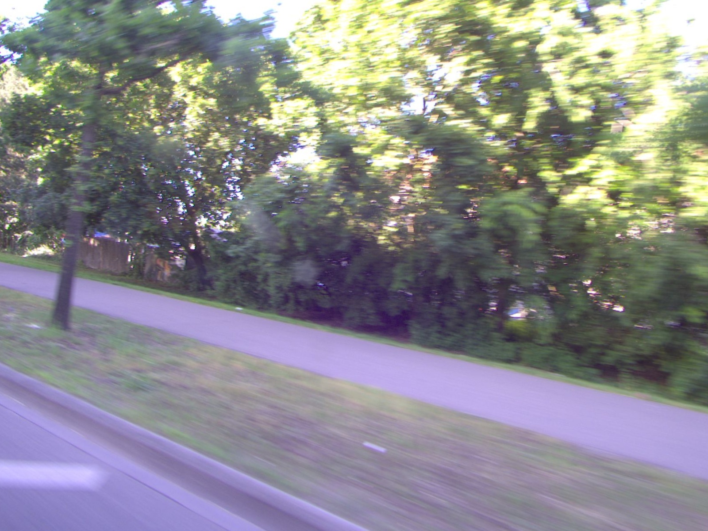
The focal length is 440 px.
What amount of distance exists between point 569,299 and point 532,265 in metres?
1.13

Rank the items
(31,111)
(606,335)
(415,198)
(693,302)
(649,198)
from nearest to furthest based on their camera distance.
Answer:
(649,198), (693,302), (606,335), (415,198), (31,111)

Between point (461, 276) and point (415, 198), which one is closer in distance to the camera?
point (461, 276)

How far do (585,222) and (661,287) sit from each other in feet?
9.74

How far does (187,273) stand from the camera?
823 inches

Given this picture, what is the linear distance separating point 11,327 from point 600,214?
424 inches

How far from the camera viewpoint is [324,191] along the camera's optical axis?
10.5 meters

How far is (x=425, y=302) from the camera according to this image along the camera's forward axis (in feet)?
41.6

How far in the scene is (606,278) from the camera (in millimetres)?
10084

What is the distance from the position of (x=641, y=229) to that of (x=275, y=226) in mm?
7856

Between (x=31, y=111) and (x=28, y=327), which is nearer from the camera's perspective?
(x=28, y=327)

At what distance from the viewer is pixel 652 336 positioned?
28.3ft

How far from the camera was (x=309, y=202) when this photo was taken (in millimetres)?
11042

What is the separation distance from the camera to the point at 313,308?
18.0m

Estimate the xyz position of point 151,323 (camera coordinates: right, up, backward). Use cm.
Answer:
(-370, -103, -798)

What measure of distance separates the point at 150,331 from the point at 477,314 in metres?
8.60

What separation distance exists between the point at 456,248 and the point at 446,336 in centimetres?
479

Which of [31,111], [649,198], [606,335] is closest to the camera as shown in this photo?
[649,198]

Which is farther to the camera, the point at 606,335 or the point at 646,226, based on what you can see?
the point at 606,335

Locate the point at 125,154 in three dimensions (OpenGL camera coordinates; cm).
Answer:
(-760, 353, -1465)

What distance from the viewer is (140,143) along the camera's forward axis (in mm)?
14790

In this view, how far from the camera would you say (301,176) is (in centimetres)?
1106

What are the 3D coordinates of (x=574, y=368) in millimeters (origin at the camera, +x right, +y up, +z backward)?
(5274, -2379, -10357)
